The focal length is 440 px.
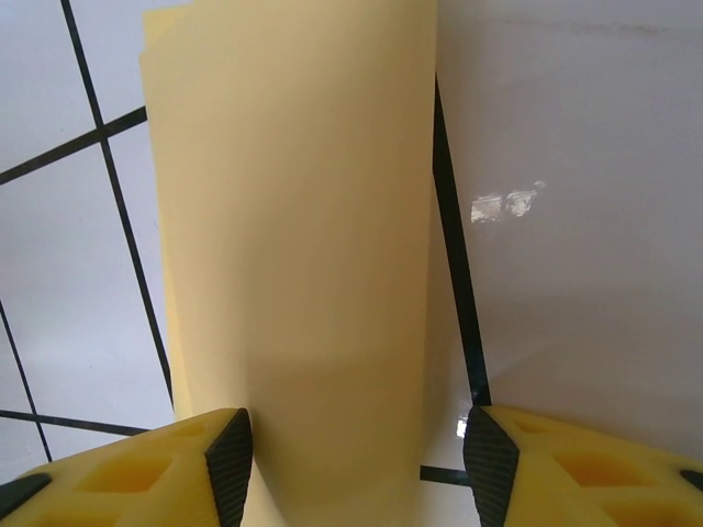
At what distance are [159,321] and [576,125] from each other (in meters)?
0.123

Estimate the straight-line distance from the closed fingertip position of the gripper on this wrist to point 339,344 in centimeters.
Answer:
2.0

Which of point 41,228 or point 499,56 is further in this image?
point 41,228

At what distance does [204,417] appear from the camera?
0.084 metres

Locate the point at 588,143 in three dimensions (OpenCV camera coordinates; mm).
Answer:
(39, -21, 72)

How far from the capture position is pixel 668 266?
70mm

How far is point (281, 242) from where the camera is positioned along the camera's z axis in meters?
0.106

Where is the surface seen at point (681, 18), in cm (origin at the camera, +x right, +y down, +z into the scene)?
(4.8, -3.6, 6.3)

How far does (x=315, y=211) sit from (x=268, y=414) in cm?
5.8

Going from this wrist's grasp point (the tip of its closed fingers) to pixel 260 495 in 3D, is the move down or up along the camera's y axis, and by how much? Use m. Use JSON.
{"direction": "down", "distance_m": 0.031}

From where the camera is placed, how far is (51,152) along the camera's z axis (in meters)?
0.143

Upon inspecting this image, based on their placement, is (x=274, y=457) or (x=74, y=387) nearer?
(x=274, y=457)

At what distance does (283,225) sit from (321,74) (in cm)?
3.5

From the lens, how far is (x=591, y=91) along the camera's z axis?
7.0 centimetres

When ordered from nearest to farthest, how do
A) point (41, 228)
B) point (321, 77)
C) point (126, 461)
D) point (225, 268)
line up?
point (126, 461), point (321, 77), point (225, 268), point (41, 228)

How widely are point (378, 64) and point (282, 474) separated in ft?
0.346

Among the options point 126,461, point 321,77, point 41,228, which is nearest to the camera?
point 126,461

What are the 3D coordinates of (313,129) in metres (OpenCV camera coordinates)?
(-0.008, -0.030, 0.095)

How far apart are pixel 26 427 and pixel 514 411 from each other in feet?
0.724

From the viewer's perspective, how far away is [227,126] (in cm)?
10.6

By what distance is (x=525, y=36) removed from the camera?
72 mm

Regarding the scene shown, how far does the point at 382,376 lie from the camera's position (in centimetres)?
9.9

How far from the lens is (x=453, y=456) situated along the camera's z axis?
0.097 meters

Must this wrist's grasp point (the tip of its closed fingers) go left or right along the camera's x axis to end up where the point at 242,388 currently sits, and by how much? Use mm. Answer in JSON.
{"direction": "left", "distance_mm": 33}

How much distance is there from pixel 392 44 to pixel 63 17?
0.106 m

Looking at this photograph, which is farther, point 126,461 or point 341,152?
point 341,152

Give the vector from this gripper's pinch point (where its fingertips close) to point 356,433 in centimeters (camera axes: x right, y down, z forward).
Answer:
(-0.1, 0.5, 1.1)
